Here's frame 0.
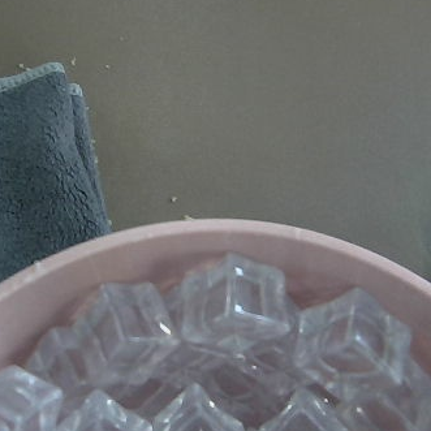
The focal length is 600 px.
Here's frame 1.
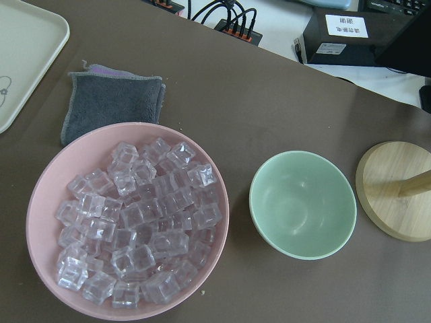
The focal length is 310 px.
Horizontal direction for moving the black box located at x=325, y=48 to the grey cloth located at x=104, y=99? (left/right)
Left.

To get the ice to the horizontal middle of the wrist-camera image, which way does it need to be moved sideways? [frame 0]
Left.

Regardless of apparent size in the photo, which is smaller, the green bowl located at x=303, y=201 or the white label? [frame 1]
The white label.

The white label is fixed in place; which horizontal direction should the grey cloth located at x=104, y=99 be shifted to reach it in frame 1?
Right.

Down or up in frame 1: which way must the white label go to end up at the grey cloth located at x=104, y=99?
Down.

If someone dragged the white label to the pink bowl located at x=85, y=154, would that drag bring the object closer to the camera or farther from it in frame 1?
Closer.

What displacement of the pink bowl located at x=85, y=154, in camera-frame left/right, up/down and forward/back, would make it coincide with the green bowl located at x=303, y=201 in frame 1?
Right: 0.265 m; down: 0.064 m; forward: 0.071 m.

